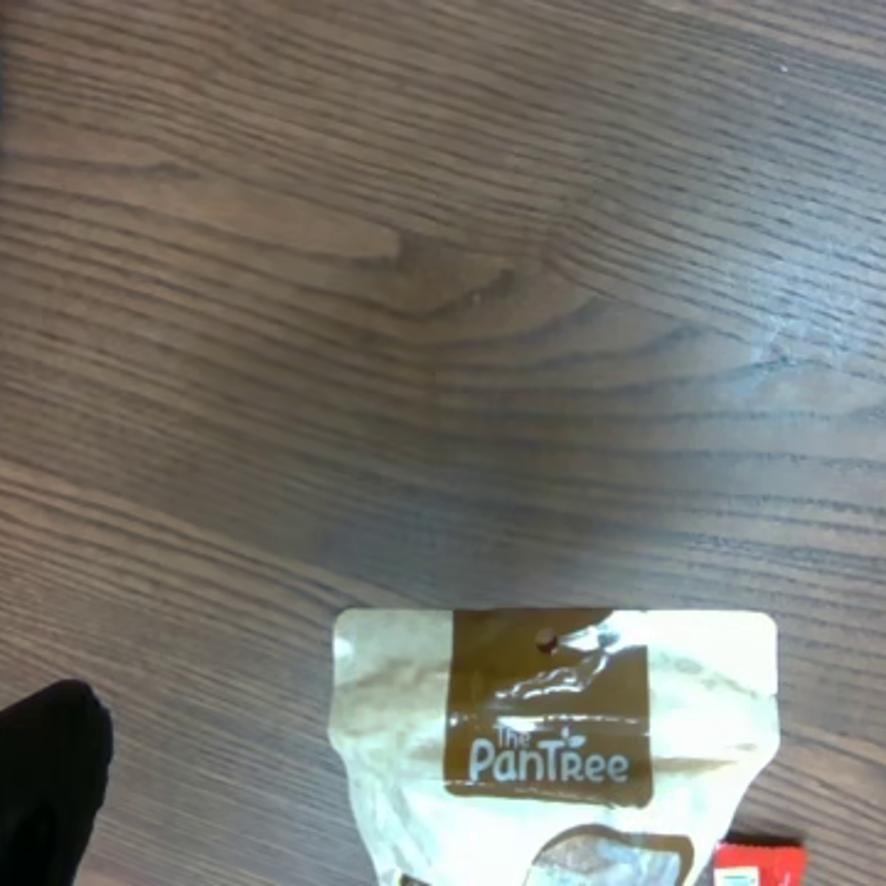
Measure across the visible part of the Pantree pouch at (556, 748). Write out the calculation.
Real span ~ 15.4 cm
Endpoints: (335, 748), (776, 748)
Span in pixels = 776 - 335 = 441 px
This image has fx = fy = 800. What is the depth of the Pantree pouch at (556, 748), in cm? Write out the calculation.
Distance from the camera = focal length * real span / span in pixels = 800 * 15.4 / 441 = 27.9 cm
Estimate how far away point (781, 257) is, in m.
0.257
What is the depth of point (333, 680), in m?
0.295
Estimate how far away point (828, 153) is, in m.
0.251
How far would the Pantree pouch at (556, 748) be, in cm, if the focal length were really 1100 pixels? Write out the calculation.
Distance from the camera = focal length * real span / span in pixels = 1100 * 15.4 / 441 = 38.4 cm
